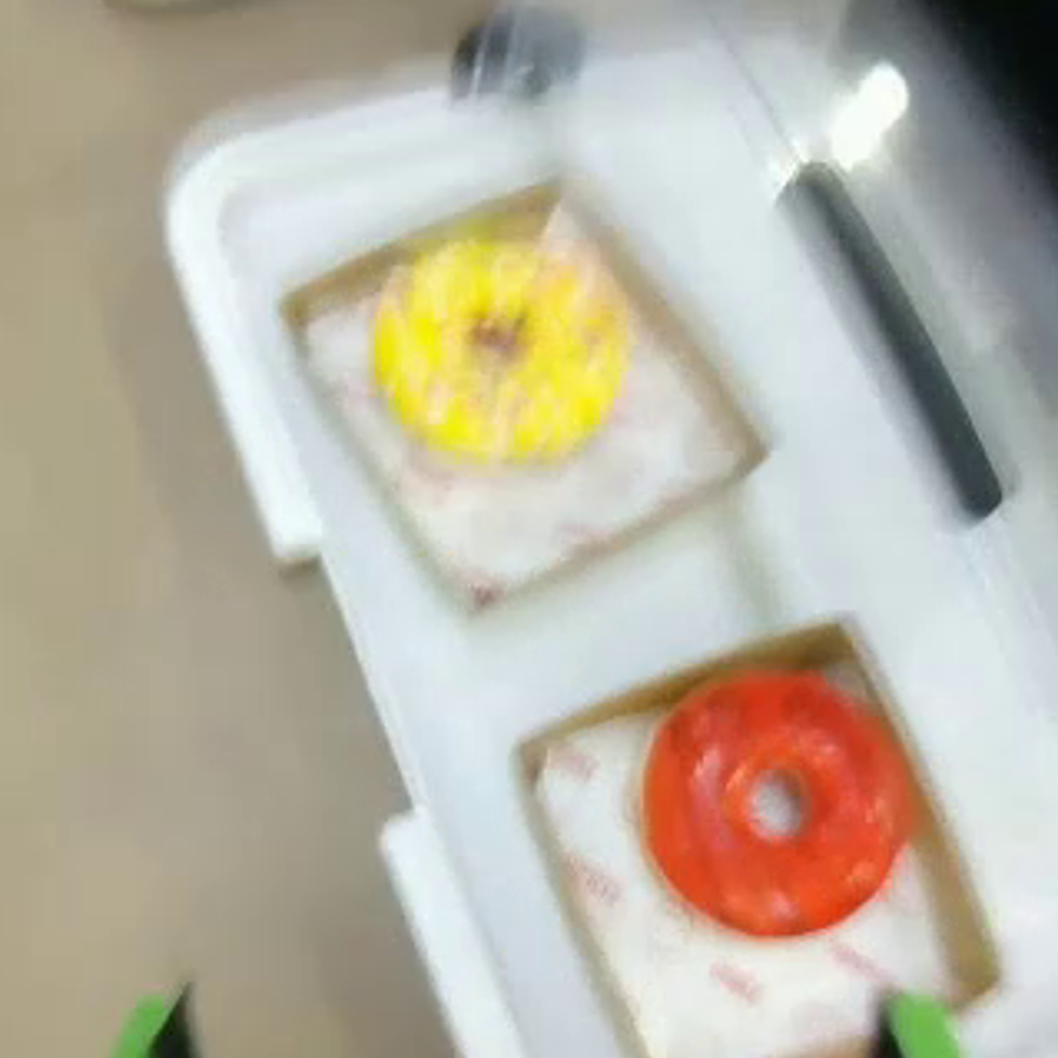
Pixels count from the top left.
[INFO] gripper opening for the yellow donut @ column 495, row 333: 92 mm
